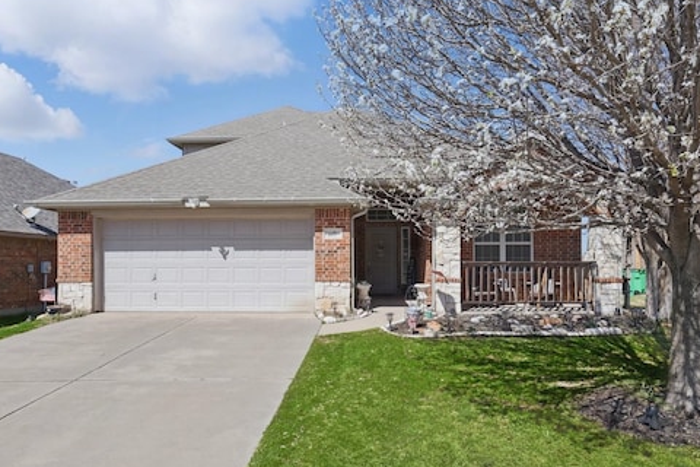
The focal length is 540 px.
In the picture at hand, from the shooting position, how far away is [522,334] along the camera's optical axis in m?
9.41

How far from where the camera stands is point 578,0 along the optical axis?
427 cm

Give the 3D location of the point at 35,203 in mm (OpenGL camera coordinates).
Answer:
(-6997, 671, -11975)

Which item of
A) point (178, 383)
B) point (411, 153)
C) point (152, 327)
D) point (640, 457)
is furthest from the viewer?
point (152, 327)

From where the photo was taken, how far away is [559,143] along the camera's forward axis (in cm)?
489

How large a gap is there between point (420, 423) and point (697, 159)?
3358 millimetres

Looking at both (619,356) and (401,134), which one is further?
(619,356)

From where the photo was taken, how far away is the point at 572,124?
177 inches

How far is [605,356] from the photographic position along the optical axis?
7897 mm

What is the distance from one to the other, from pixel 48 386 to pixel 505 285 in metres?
8.56

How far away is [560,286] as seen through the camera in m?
11.2

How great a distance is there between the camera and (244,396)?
6.23m

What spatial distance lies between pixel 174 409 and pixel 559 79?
5.02 m

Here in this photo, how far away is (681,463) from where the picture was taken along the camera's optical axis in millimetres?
4426

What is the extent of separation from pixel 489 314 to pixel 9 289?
1249cm

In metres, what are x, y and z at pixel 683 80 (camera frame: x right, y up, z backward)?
(2.66, 1.22, -4.27)

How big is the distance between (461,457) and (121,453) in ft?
9.56

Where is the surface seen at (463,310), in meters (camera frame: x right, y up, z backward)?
(2.37, -1.60, -11.29)

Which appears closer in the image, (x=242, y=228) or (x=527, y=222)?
(x=527, y=222)

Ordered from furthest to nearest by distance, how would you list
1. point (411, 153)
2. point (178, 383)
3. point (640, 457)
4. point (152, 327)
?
point (152, 327) → point (178, 383) → point (411, 153) → point (640, 457)

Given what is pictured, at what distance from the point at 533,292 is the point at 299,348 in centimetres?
551

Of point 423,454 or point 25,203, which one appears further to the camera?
point 25,203

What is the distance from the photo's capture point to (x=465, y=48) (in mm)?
5116
